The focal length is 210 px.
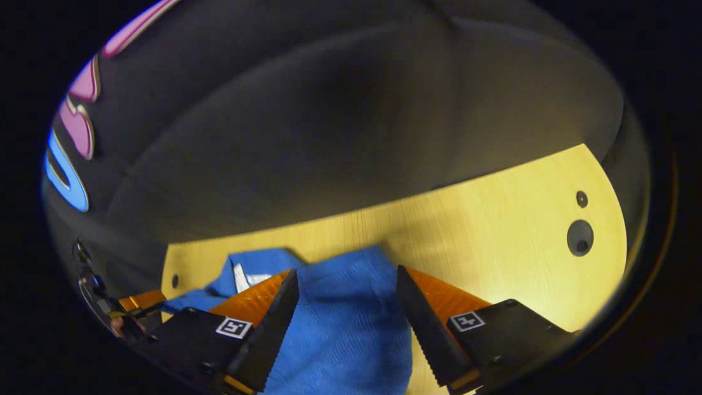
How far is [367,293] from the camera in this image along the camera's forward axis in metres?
0.207

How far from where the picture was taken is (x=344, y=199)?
26.6 cm

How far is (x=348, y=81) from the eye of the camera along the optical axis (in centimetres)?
11.3

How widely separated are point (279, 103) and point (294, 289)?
157 millimetres

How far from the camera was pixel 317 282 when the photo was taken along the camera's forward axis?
23.8cm

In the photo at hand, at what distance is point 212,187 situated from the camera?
0.682 ft

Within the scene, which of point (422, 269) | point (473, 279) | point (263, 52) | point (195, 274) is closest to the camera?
point (263, 52)

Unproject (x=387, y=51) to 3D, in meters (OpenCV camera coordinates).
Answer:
(0.024, -0.101, 0.092)

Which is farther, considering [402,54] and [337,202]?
[337,202]

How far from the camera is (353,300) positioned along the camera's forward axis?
20.7 centimetres

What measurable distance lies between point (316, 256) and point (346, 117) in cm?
21.4

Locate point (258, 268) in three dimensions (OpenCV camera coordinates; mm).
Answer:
(-151, 134, 290)

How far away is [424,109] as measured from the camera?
139 mm

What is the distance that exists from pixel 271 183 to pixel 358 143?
112 millimetres

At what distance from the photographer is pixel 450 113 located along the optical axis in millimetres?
142

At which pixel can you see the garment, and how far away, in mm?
(342, 333), 185 mm

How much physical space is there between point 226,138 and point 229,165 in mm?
42

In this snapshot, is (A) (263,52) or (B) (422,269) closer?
(A) (263,52)
